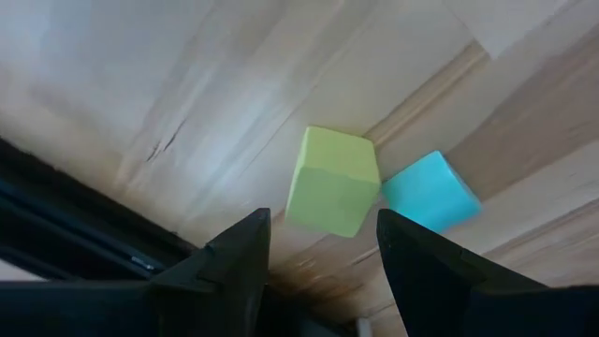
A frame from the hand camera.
- If the arm must grab whichever item is horizontally nearer the right edge of the image, which does it take, the teal cube near x=432, y=190 or the yellow-green cube near x=332, y=182?
- The teal cube.
- Measuring each object's horizontal distance from the right edge of the image, which is closer, the yellow-green cube near x=332, y=182 or the teal cube near x=432, y=190?
- The teal cube.
